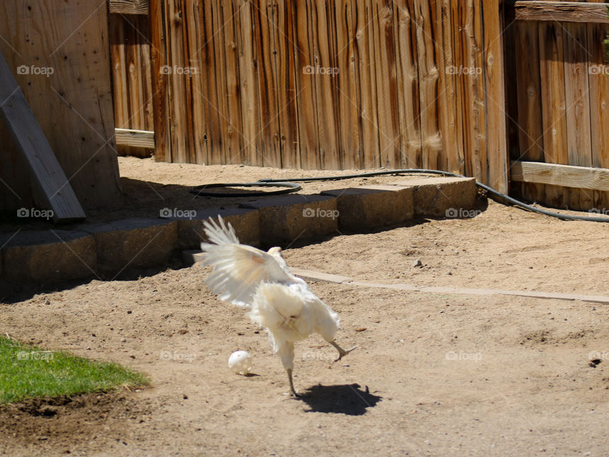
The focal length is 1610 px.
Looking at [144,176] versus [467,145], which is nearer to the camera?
[467,145]

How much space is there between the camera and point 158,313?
11236 mm

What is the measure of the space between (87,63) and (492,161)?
13.9 ft

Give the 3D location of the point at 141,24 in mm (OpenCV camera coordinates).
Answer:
(-2346, -2925, 23129)

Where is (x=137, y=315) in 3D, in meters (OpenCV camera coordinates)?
(-1.15, 0.60, 11.10)

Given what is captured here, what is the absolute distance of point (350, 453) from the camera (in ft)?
23.0

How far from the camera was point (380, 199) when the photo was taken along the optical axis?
15.2 metres

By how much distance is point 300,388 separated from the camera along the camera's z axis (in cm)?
873

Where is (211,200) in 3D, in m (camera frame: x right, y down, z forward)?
(-0.91, -0.28, 15.78)

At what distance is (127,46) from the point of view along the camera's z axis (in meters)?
23.8

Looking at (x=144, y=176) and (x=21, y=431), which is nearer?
(x=21, y=431)

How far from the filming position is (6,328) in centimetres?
1028

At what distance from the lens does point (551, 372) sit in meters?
8.72

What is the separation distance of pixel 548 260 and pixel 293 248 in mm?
2367

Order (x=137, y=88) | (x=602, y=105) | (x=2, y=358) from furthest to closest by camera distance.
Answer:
(x=137, y=88) > (x=602, y=105) > (x=2, y=358)

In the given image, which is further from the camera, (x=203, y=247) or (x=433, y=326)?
(x=433, y=326)

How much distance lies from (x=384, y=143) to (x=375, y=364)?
345 inches

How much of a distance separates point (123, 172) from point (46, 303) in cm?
958

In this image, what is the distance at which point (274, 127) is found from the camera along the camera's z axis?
781 inches

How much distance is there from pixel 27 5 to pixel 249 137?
647 cm

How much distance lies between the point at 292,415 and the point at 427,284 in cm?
434

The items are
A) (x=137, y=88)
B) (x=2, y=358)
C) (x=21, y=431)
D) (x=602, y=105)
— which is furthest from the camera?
(x=137, y=88)

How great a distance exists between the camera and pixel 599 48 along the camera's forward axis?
14551mm
